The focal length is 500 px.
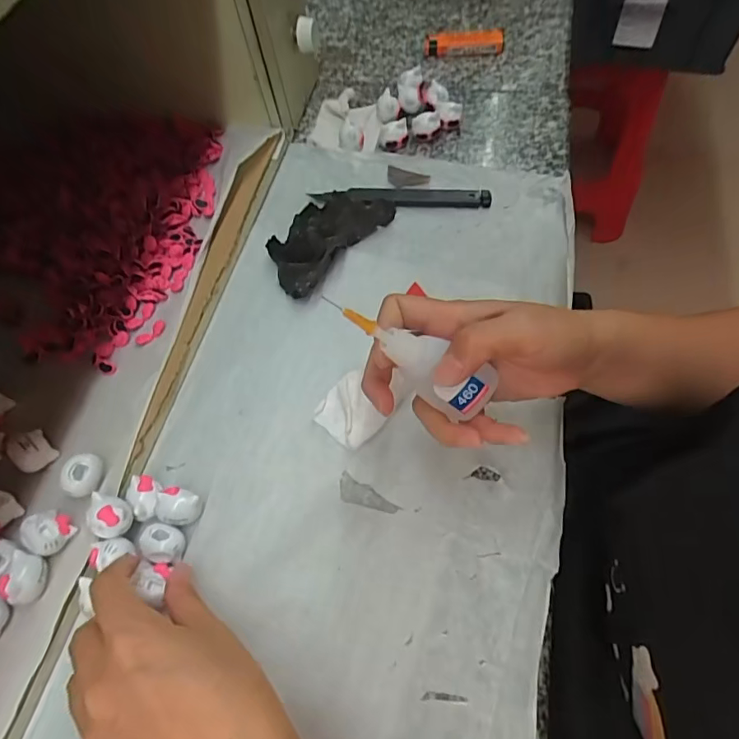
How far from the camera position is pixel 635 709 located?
23.1cm

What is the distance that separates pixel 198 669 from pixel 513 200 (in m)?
0.380

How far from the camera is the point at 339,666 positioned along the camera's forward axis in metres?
0.257

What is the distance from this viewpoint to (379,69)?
0.510 metres

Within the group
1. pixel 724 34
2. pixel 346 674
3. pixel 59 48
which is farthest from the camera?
pixel 724 34

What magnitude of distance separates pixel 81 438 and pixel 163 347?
0.078 metres

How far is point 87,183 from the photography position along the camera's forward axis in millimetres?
413

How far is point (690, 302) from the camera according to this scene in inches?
71.00

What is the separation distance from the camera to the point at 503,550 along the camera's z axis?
0.281 metres

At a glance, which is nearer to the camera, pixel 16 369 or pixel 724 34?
pixel 16 369

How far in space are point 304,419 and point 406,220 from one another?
0.184m

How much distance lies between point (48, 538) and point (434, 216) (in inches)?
13.48

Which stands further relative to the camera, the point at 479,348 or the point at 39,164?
the point at 39,164

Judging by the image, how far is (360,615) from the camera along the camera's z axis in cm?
26.9

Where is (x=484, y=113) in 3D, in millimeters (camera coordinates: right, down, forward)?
(108, -240, 465)

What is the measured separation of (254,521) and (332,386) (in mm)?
98

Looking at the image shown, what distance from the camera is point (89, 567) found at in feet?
0.914

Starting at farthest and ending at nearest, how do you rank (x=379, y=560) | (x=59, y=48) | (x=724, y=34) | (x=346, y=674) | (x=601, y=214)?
1. (x=601, y=214)
2. (x=724, y=34)
3. (x=59, y=48)
4. (x=379, y=560)
5. (x=346, y=674)

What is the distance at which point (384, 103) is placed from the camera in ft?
1.481

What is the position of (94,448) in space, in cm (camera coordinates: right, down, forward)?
(-17.6, 5.1, 31.6)

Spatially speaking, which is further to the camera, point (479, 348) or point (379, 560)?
point (379, 560)

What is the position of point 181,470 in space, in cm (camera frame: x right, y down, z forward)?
(-12.0, 6.4, 31.6)

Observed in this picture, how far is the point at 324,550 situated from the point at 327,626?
3.9cm
